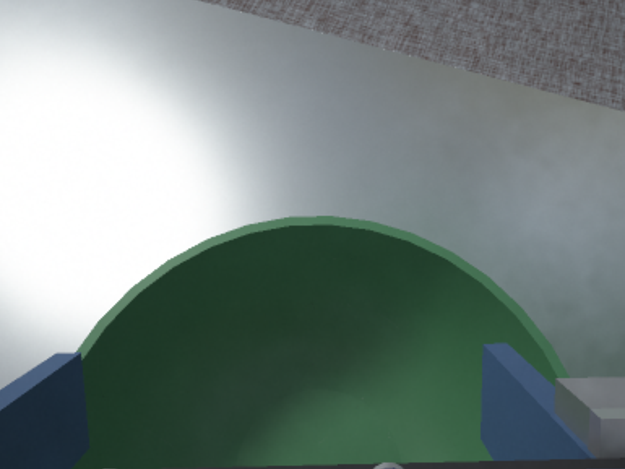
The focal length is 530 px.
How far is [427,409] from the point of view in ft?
0.601

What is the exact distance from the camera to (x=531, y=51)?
1.052 meters

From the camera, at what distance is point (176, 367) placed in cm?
17.8

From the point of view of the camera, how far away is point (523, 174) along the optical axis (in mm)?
233

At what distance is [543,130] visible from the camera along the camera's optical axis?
242mm

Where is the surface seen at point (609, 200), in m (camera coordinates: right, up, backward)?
(0.128, 0.015, -0.226)

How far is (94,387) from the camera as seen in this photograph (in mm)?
154

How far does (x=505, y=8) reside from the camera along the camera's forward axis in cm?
110.1

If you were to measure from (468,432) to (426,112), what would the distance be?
0.470ft

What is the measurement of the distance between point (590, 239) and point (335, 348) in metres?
0.117

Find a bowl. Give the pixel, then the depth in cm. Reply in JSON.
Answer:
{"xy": [301, 352], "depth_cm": 19.5}

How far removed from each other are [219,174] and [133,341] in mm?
96

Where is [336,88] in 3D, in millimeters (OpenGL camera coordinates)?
(12, 69, -256)

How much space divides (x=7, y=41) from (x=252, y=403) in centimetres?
21.9

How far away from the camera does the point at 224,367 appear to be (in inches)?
7.40
